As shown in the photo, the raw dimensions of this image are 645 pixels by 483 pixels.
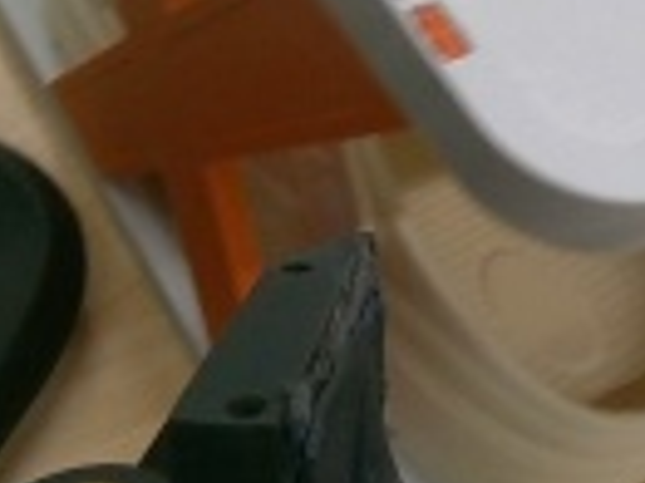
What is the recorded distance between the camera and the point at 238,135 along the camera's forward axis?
210 millimetres

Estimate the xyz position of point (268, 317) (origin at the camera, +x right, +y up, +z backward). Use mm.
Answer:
(-4, -7, -92)

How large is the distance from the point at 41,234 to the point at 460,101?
0.575ft

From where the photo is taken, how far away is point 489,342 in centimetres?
24.2

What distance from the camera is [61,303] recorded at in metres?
0.28

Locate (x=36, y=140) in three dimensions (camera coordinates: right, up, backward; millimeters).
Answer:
(-82, 29, -337)

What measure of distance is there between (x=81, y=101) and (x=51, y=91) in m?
0.03

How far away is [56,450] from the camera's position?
283mm

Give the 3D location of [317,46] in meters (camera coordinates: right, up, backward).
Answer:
(0.000, 0.030, -0.169)

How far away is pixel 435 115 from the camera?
5.57 inches

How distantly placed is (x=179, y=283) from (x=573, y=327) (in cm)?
10.8

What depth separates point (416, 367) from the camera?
254mm

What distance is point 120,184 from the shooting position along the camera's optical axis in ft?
1.03

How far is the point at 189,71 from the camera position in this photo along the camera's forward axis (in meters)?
0.22

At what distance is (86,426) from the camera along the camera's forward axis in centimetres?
28.8

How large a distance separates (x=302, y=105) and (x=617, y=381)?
123 mm
